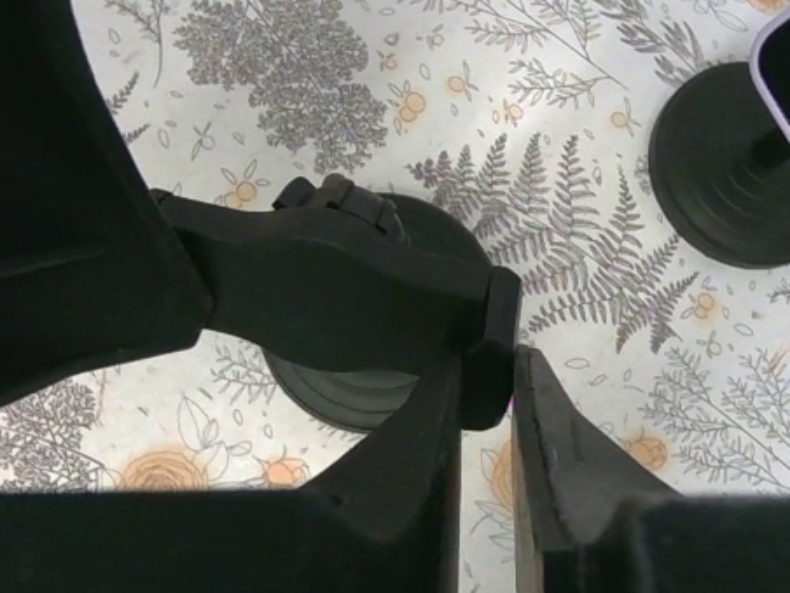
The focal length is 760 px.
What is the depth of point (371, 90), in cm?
38.8
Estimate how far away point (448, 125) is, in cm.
39.0
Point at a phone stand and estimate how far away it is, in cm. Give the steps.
Location: (745, 207)
Edges: (676, 91), (779, 264)
Size in the image = sqrt((779 - 676)**2 + (264 - 91)**2) = 201 px
Physical size ~ 10.5 cm
Distance = focal length * physical size / size in the image = 760 * 10.5 / 201 = 39.7 cm
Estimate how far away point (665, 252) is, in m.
0.393
